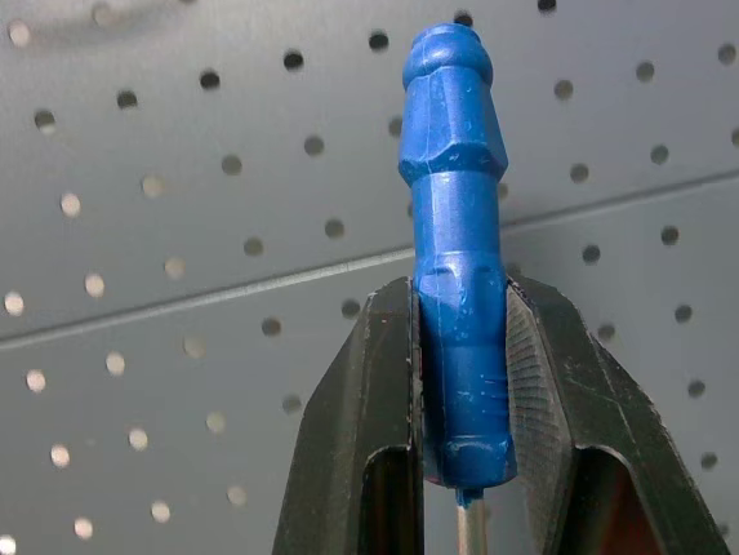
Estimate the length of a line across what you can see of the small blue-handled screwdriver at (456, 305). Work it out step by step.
Real span ~ 9.1 cm
Edge pixels: (449, 23), (462, 489)
Span in the image = sqrt((462 - 449)**2 + (489 - 23)**2) = 466 px
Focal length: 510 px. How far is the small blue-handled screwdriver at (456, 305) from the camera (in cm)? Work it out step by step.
Depth = focal length * real span / span in the image = 510 * 9.1 / 466 = 10.0 cm
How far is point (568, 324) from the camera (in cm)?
7.7
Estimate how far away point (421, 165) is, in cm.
9.9
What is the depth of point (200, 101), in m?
0.17
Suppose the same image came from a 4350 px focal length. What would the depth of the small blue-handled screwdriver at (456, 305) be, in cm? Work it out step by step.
Depth = focal length * real span / span in the image = 4350 * 9.1 / 466 = 84.9 cm
